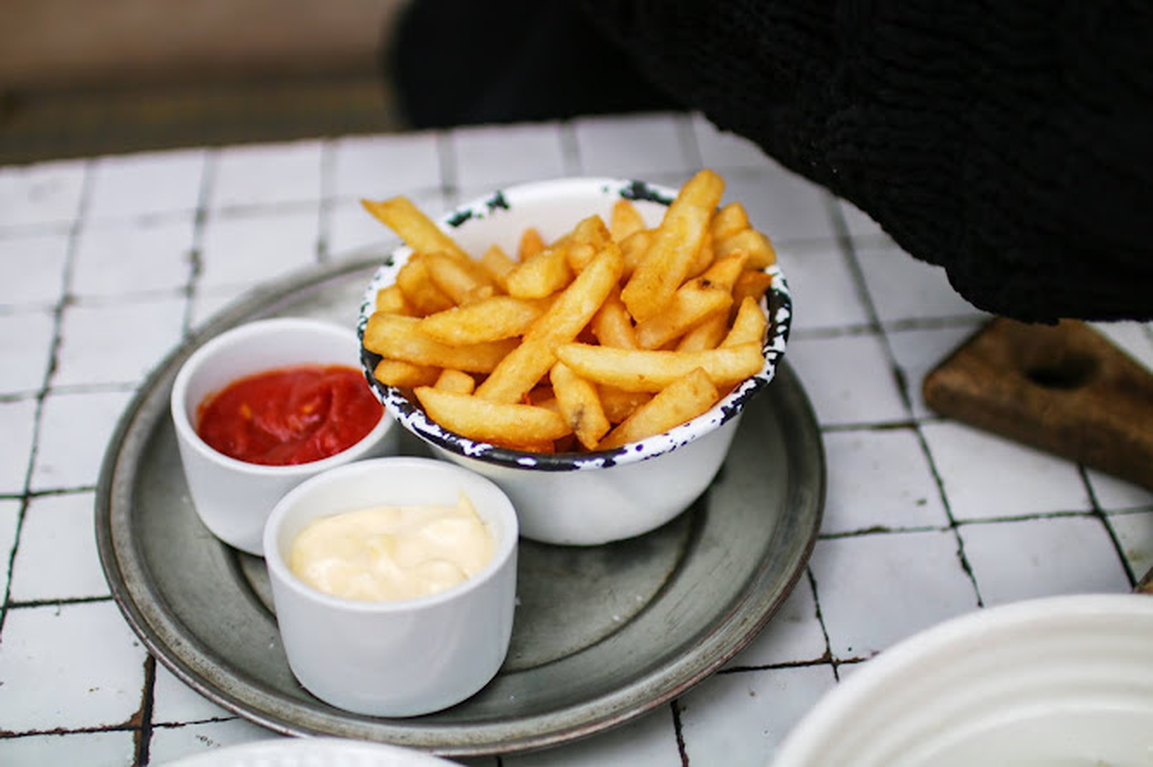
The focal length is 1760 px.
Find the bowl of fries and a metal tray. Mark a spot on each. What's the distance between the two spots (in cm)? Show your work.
Bowl of fries: at (579, 342), depth ≈ 51.0 cm
Metal tray: at (562, 610), depth ≈ 51.3 cm
Offset in the image plane ≈ 7.8 cm
Depth offset = 51.3 - 51.0 = 0.3 cm
Straight-line distance = √(offset in the image plane² + depth offset²) = √(7.8² + 0.3²) = 7.8 cm
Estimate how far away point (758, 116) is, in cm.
54.4
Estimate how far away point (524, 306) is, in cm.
49.9
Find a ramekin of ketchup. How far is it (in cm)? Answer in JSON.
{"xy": [270, 418], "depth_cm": 53.5}
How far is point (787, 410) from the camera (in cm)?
56.5
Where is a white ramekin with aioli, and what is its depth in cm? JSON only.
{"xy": [393, 617], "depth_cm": 45.4}
